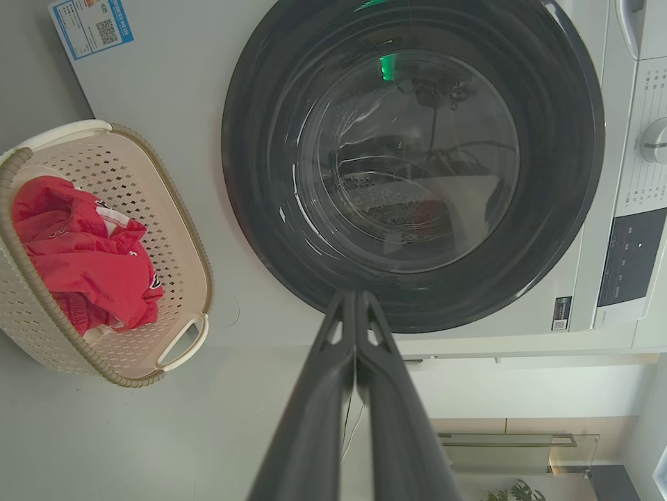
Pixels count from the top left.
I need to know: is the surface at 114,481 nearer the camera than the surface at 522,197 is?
No
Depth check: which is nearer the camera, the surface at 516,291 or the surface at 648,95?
The surface at 648,95
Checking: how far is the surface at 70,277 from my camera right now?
32.6 cm
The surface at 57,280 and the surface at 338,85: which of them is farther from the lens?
The surface at 338,85
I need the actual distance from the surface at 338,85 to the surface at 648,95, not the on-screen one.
33.7 cm
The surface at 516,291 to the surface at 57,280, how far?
49.9 cm
